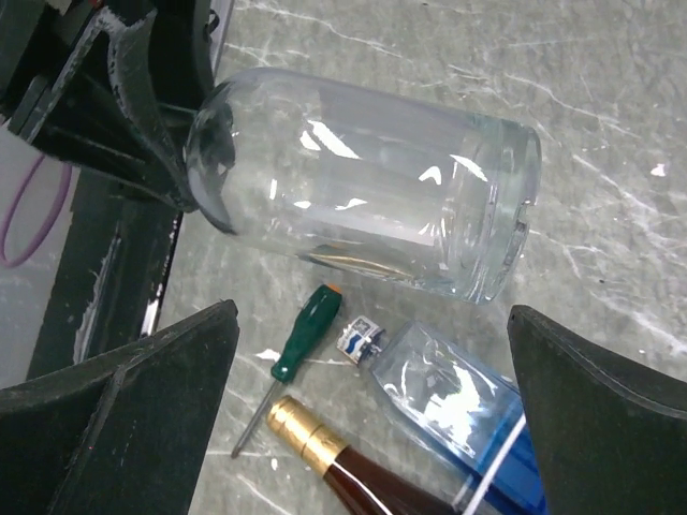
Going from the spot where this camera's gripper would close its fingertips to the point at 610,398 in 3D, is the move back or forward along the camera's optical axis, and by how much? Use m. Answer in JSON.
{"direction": "back", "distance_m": 0.075}

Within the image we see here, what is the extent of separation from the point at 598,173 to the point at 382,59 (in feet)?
0.776

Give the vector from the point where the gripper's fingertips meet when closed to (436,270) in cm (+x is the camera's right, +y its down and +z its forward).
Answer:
(3.5, -1.2, 6.6)

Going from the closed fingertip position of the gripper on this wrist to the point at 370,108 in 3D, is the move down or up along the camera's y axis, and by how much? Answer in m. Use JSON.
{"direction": "up", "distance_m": 0.089}

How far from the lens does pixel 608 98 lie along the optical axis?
0.393 metres

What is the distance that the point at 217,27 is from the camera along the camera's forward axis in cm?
53.6

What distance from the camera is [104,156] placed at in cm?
23.9

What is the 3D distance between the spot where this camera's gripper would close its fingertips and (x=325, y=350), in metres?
0.257

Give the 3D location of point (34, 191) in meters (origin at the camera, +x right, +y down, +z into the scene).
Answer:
(-0.329, -0.071, 0.529)

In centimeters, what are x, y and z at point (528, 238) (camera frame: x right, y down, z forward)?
(15.6, -1.6, 37.8)

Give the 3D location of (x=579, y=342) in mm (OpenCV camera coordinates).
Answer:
(53, 19, 100)

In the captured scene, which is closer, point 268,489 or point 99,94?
point 99,94

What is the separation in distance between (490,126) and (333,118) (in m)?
0.074

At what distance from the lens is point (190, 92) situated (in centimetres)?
24.5

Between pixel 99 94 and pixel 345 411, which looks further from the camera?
pixel 345 411

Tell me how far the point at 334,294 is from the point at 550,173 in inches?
8.40

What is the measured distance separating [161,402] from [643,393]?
0.314 feet

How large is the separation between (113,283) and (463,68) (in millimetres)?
397

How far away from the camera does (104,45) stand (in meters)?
0.179

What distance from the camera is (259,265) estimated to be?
437mm

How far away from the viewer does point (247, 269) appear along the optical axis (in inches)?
17.31

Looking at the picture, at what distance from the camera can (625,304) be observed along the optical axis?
13.53 inches

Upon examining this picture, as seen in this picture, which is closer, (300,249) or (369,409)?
(300,249)

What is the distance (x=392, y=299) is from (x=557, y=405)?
295 mm

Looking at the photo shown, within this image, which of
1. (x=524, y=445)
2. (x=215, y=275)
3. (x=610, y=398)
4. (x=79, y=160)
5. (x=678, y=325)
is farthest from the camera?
(x=215, y=275)

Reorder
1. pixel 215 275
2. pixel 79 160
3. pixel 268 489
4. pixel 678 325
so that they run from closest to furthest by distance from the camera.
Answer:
1. pixel 79 160
2. pixel 678 325
3. pixel 268 489
4. pixel 215 275

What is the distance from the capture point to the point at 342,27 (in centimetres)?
49.2
